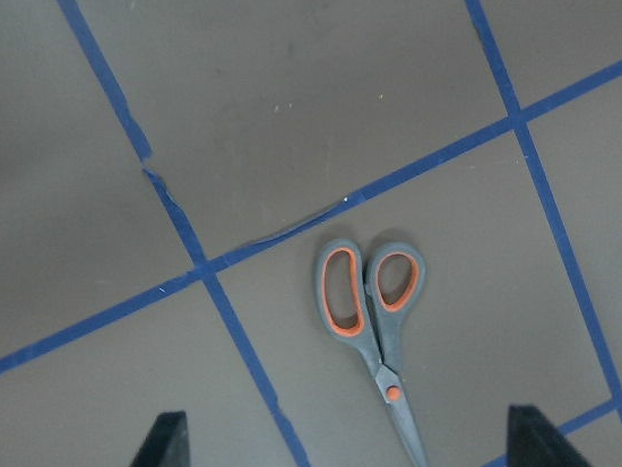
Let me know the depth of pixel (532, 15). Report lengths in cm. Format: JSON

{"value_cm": 35.6}

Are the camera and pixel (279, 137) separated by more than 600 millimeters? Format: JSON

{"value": false}

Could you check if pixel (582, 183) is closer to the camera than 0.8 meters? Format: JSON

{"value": true}

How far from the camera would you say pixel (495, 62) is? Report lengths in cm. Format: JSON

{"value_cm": 35.7}

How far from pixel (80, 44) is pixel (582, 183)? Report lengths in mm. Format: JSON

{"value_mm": 352}

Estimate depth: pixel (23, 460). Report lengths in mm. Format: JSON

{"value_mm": 357}

